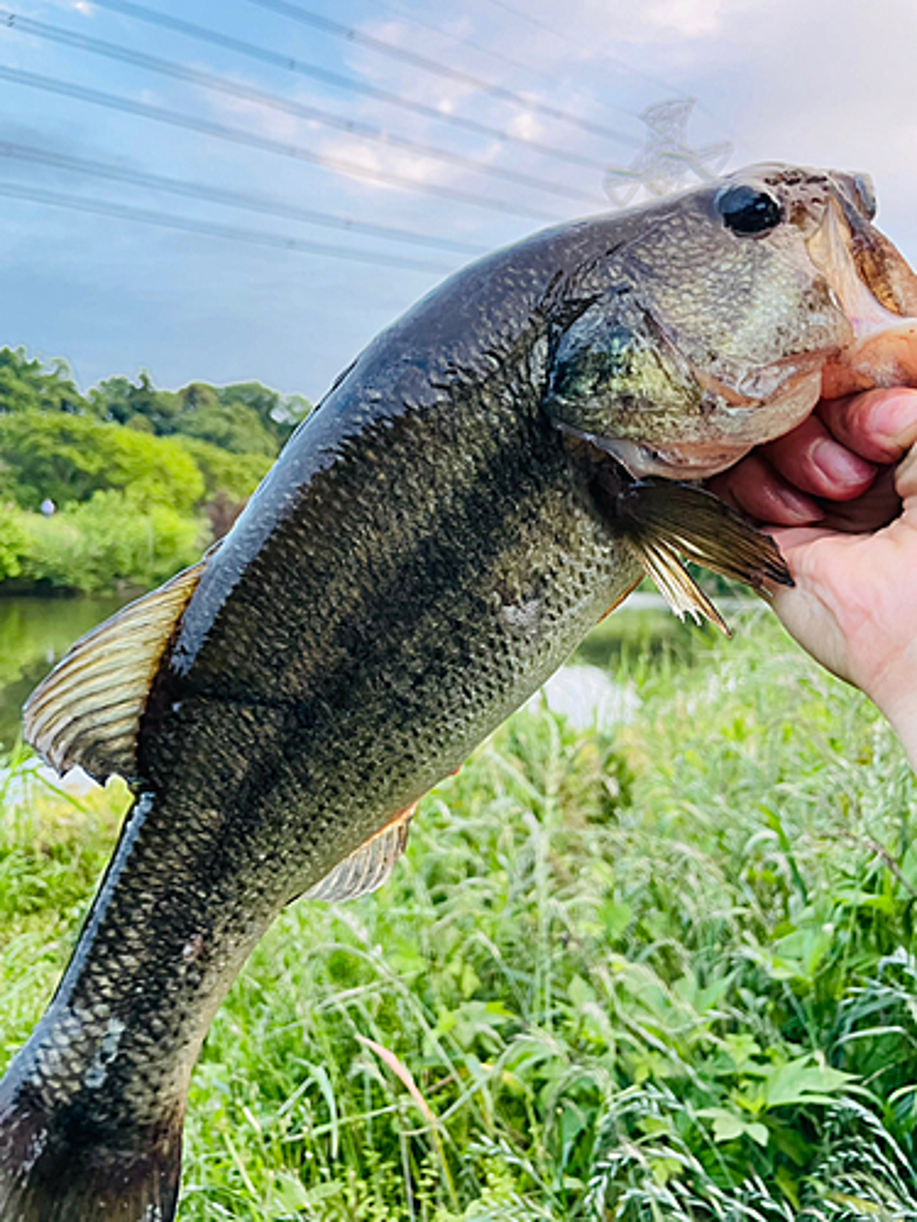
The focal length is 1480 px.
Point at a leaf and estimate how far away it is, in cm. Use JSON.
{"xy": [805, 1083], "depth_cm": 96.8}
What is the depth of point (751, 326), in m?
0.704
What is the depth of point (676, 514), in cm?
70.7
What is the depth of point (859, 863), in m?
1.169
